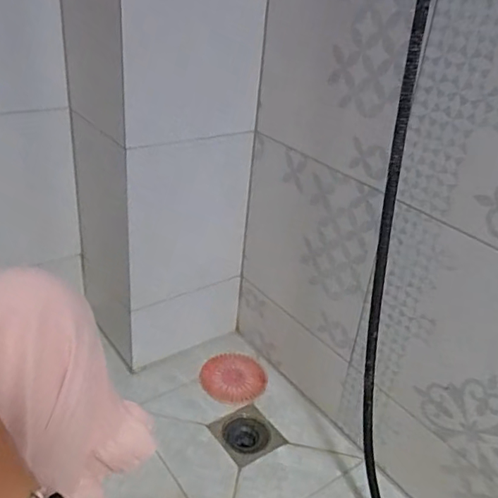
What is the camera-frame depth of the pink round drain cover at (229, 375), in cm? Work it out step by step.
Opposite edges: (198, 378), (267, 378)
True size parallel to the image plane ≈ 13.7 cm
Apparent size = 267 − 198 = 69 px
Focal length ≈ 530 px
Depth = focal length × true size ÷ apparent size = 530 × 13.7 ÷ 69 = 105.2 cm
